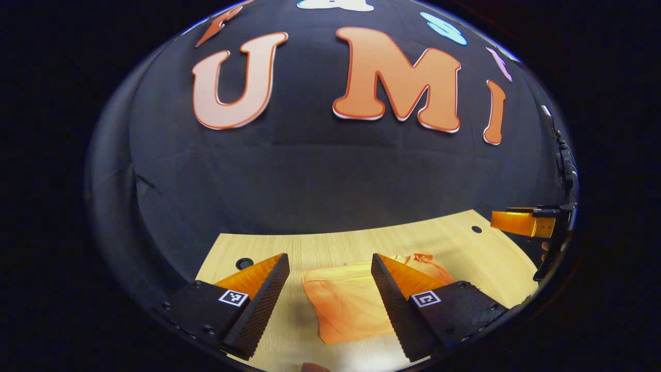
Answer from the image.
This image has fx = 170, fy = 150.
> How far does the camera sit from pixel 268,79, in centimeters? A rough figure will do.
26 cm
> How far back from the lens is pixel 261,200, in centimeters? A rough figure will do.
41 cm
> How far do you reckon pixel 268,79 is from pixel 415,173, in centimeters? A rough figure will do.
48 cm
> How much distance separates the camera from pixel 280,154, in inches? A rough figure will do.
14 in
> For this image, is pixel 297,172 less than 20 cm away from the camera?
No
